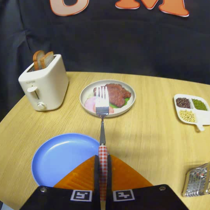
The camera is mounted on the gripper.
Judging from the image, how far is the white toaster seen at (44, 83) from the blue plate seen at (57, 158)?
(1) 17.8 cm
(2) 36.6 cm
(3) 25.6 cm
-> 3
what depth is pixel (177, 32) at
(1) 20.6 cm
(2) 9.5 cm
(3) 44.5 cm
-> 3
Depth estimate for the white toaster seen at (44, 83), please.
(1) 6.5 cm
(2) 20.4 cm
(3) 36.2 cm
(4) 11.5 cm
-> 3
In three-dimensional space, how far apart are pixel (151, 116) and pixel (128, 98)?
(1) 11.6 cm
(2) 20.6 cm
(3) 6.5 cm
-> 1
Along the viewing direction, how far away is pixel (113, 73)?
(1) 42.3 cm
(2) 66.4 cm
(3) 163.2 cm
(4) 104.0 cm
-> 2
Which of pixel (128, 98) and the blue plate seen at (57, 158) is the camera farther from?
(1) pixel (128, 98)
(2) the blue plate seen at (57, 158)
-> 1
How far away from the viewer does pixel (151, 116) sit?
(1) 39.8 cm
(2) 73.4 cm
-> 1
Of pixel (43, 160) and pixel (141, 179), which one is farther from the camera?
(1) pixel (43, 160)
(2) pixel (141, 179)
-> 1
